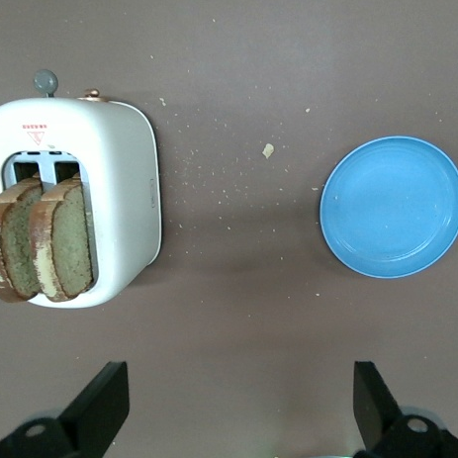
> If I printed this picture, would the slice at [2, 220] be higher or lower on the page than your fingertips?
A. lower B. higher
B. higher
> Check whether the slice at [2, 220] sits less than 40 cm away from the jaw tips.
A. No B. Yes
B. Yes
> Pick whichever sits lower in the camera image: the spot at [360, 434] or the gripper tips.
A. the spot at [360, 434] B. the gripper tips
A. the spot at [360, 434]
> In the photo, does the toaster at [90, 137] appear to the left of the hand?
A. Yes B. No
A. Yes
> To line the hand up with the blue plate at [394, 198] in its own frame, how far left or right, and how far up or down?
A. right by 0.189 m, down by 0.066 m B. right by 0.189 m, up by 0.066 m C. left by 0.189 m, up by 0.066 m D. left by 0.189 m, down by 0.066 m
B. right by 0.189 m, up by 0.066 m
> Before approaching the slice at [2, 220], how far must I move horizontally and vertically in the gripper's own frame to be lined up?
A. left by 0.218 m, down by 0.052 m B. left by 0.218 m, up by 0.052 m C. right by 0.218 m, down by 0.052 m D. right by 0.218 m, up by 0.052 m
B. left by 0.218 m, up by 0.052 m
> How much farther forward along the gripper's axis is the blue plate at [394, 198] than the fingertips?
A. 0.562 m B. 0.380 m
B. 0.380 m
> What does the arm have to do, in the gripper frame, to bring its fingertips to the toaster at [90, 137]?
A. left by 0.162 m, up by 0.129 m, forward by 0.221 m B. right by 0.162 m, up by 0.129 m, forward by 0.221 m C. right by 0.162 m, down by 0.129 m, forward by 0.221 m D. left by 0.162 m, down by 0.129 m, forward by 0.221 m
A. left by 0.162 m, up by 0.129 m, forward by 0.221 m
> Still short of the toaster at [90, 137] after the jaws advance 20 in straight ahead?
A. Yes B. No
B. No
